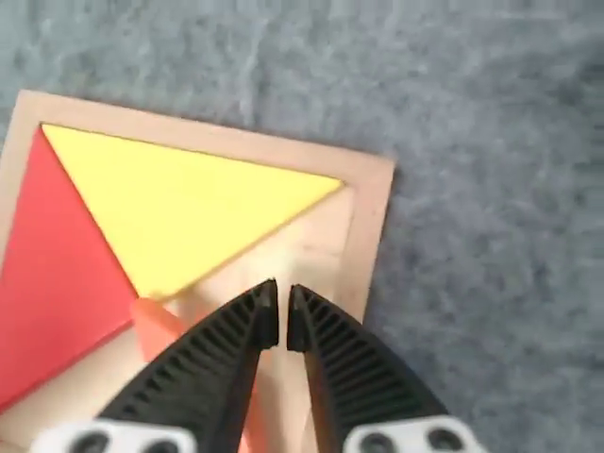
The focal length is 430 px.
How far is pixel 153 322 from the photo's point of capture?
0.123 metres

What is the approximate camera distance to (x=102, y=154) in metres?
0.136

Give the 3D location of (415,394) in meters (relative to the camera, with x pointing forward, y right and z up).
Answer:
(0.084, 0.023, -0.034)

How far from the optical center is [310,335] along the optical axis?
0.334 ft

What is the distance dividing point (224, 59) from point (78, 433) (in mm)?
113

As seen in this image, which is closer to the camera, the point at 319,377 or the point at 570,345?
the point at 319,377

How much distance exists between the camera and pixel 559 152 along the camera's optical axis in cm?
12.6

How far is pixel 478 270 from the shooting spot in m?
0.127

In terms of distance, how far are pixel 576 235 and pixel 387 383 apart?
7.8cm

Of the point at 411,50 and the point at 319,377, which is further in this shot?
the point at 411,50

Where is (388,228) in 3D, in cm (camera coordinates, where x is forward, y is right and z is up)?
(13.1, 2.8, -0.2)

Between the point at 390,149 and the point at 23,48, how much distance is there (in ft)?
0.432

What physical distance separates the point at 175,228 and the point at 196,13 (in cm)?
7.2

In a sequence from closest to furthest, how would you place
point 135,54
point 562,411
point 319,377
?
point 319,377, point 562,411, point 135,54

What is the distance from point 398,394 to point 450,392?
5.1 cm

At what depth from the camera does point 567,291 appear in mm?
123

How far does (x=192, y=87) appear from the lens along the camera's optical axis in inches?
5.58

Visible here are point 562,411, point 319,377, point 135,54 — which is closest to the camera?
point 319,377

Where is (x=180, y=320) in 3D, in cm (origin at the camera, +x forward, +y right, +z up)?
(12.9, -3.5, -3.0)

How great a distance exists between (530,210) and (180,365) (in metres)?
0.105

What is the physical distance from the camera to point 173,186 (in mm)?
133

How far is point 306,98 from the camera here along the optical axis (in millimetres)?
137
